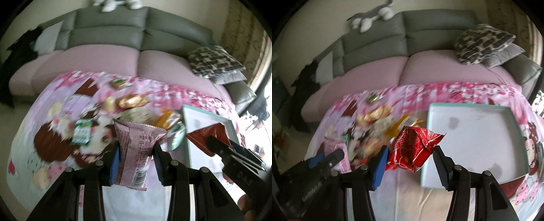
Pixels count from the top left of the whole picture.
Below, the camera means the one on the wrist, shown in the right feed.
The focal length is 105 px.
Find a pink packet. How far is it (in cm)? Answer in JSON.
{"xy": [345, 164], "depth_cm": 15.1}
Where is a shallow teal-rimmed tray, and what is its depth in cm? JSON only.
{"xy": [467, 107], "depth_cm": 28.4}
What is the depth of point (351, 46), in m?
0.82
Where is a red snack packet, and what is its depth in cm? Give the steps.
Pixel: (413, 149)
Edges: (395, 138), (426, 160)
Size in pixels = √((426 - 395)² + (160 - 138)²) = 38 px
True size ≈ 4.1 cm
Depth = focal length × true size / size in pixels = 105 × 4.1 / 38 = 11.3 cm
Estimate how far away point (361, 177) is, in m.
0.06
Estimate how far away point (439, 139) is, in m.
0.12
